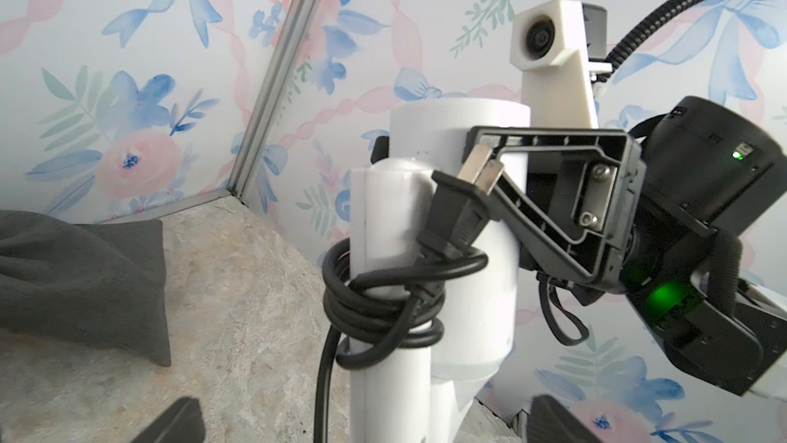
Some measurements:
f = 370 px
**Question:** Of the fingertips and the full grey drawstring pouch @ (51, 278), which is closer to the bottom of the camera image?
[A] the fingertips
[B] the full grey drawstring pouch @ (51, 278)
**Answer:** A

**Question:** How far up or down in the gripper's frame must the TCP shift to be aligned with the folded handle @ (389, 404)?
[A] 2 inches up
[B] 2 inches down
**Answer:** B

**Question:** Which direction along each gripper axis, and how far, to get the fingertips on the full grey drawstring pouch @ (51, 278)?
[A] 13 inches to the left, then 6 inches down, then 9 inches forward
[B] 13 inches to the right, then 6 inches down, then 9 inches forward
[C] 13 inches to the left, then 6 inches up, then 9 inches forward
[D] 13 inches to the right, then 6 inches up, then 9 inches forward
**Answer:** A

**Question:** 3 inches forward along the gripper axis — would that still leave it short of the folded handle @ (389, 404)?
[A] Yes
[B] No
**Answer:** B

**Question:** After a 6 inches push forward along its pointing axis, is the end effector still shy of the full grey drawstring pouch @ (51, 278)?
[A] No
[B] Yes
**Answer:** B

